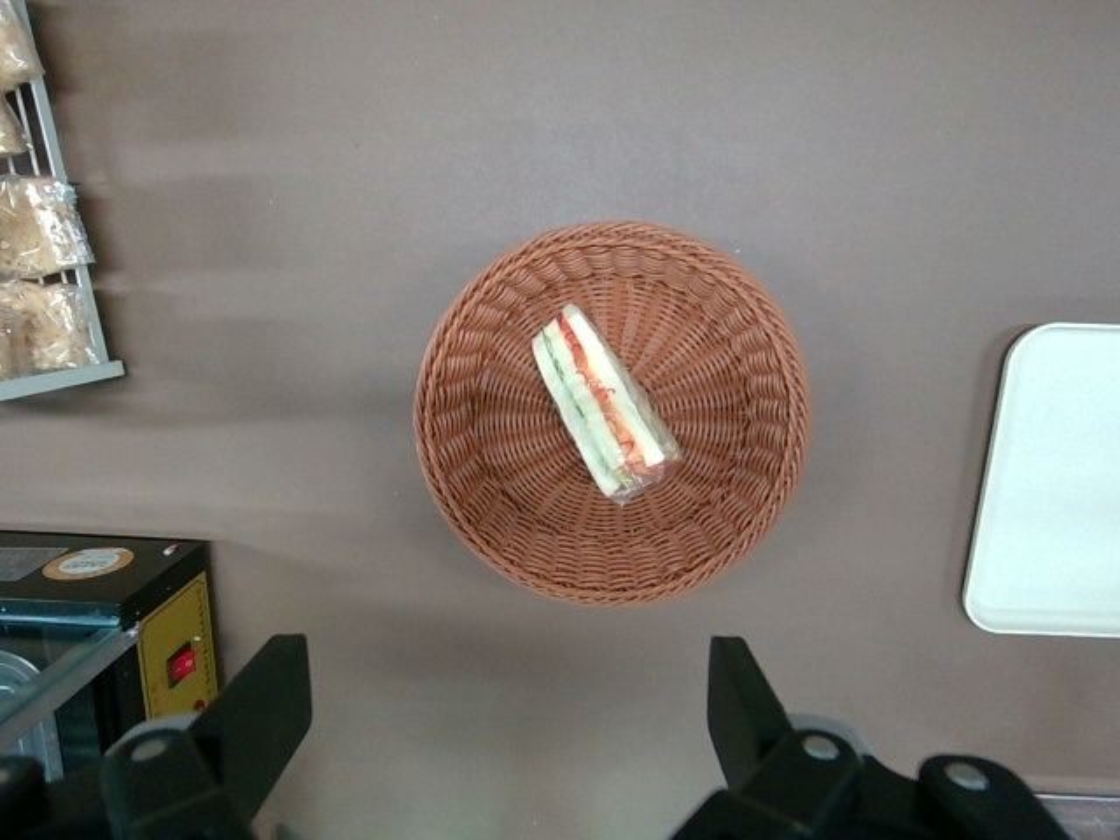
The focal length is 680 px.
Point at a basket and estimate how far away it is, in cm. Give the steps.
Location: (475, 471)
Edge pixels: (413, 413), (809, 413)
Size in pixels = 809 - 413 = 396 px
Physical size ≈ 29.3 cm
Depth = focal length × physical size / size in pixels = 680 × 29.3 / 396 = 50.3 cm
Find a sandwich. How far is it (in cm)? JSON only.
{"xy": [606, 403], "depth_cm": 45.8}
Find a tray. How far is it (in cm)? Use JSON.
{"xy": [1061, 471], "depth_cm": 55.4}
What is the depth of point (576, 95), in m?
0.506
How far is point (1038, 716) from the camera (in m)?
0.608
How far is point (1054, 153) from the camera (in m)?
0.501
